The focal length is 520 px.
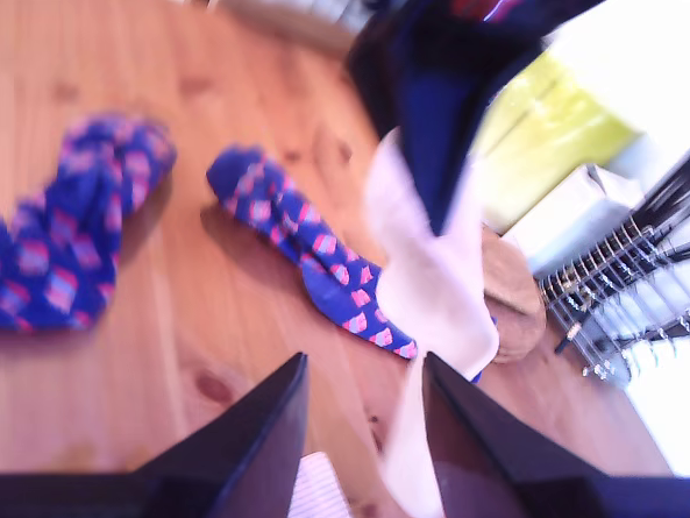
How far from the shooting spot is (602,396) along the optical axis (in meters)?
0.619

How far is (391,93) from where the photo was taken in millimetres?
191

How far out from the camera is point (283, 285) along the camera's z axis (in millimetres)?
446

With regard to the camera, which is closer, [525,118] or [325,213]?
[325,213]

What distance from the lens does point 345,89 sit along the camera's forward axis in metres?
0.755

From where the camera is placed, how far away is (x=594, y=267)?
2.003ft

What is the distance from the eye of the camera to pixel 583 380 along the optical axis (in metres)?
0.618

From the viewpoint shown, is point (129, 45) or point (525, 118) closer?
point (129, 45)

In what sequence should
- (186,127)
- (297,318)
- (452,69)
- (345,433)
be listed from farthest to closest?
(186,127) → (297,318) → (345,433) → (452,69)

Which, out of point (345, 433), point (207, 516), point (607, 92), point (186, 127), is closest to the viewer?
point (207, 516)

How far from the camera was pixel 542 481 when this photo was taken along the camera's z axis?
7.5 cm

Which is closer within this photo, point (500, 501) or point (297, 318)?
point (500, 501)

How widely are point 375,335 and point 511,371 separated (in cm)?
18.3

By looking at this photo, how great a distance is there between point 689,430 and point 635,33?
1.621 feet

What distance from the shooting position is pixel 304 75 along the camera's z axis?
71.2 centimetres

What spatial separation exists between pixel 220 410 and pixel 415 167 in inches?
8.95

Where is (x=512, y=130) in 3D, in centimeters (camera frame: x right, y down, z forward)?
(21.9, -16.7, 68.6)

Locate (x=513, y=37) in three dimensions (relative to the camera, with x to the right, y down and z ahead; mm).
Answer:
(58, -76, 181)

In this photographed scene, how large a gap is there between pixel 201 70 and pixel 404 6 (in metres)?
0.465

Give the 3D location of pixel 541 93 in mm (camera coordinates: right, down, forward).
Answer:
(240, -202, 641)

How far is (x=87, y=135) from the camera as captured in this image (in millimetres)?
399

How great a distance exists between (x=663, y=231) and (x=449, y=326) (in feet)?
1.507

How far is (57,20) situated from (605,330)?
676mm
